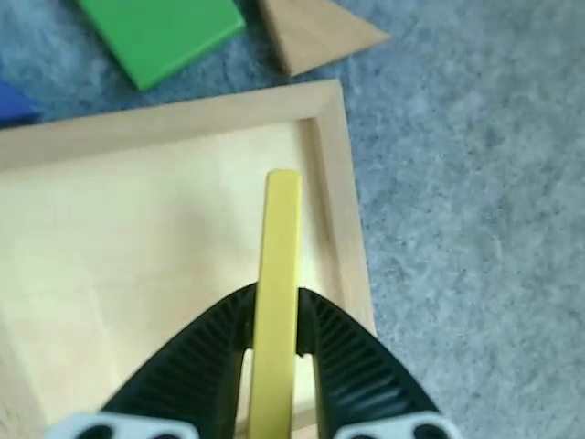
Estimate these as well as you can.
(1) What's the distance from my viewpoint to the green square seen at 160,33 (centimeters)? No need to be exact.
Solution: 11 cm
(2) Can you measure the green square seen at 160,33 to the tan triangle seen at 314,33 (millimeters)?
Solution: 42 mm
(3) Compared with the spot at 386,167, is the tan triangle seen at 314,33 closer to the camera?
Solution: yes
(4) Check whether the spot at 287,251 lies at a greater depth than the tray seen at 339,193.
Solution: no
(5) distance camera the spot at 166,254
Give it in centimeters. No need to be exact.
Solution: 13 cm
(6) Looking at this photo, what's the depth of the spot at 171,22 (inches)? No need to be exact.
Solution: 4 in
